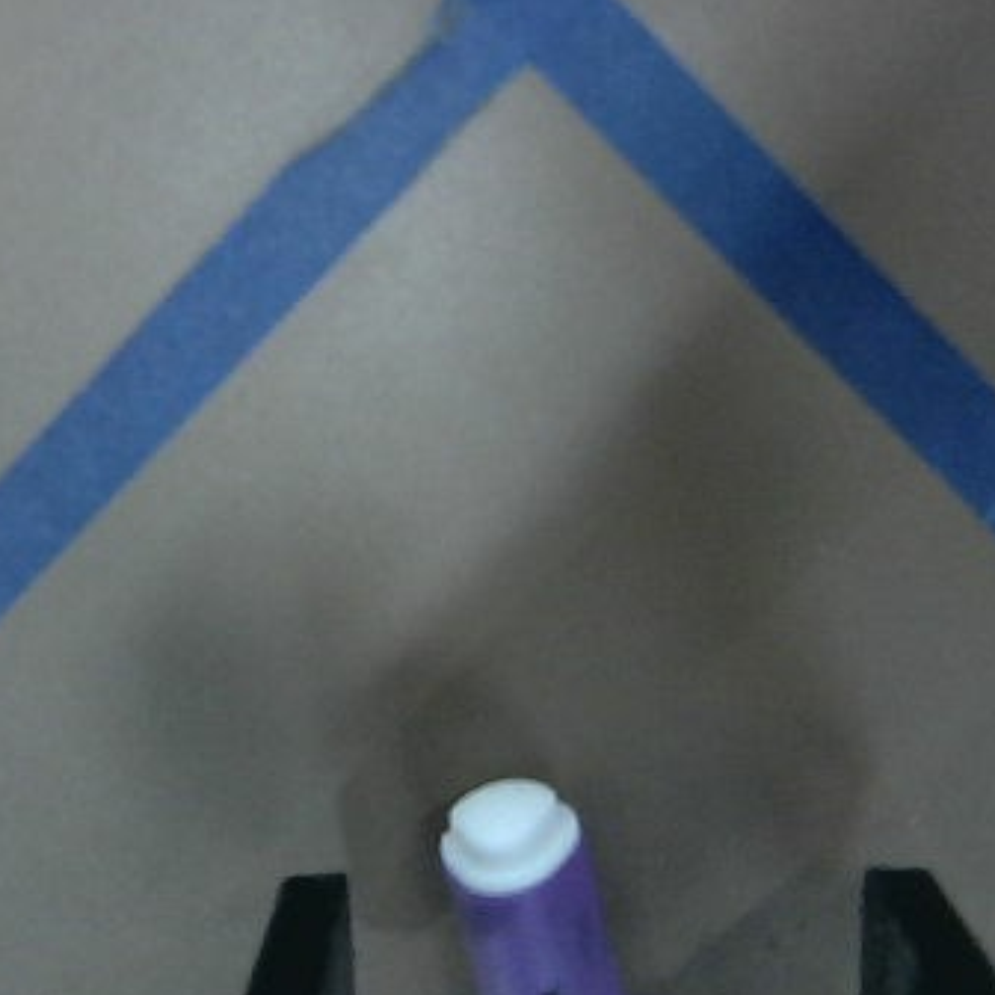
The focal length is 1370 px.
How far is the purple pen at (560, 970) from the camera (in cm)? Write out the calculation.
Actual size ≈ 1.5 cm
Edges: (481, 992), (613, 956)
Apparent size = √((613 − 481)² + (992 − 956)²) = 137 px
Distance = focal length × actual size ÷ apparent size = 1370 × 1.5 ÷ 137 = 15.0 cm
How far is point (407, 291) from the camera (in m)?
0.137
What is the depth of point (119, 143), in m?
0.134
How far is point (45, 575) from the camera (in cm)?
14.9
